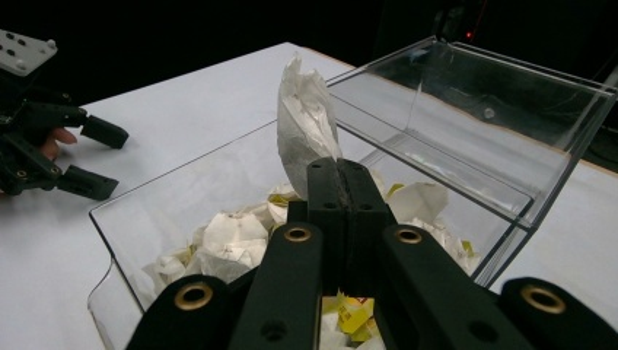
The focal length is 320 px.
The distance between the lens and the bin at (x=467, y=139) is 33.8 centimetres.
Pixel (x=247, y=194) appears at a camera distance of 23.0 centimetres.
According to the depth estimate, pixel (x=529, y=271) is 24.4 centimetres from the camera.
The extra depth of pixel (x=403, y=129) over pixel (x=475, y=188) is 6.3 centimetres.
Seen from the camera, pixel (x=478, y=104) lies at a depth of 31.0 centimetres.
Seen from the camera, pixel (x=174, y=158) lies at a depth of 34.0 centimetres.
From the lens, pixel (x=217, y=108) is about 41.8 centimetres away.
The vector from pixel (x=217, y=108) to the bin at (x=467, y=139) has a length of 30.5 centimetres.
